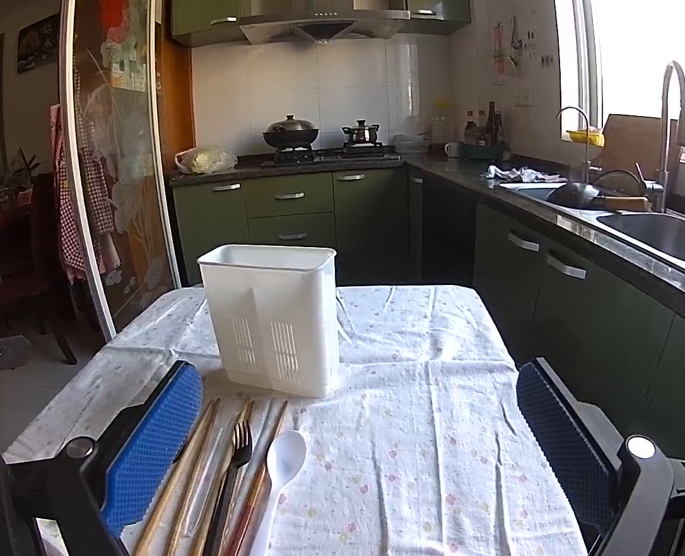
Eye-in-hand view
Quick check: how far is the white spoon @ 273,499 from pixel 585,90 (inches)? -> It's about 71.2in.
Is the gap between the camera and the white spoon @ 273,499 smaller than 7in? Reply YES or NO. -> NO.
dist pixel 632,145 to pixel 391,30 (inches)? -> 64.1in or so.
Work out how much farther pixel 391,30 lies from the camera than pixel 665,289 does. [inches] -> The gap is 61.6in.
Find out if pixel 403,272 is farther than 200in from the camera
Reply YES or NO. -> NO.
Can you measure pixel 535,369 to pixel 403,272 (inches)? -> About 84.7in apart.
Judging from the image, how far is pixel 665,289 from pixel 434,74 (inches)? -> ~92.4in
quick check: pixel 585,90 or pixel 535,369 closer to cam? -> Should be pixel 535,369.
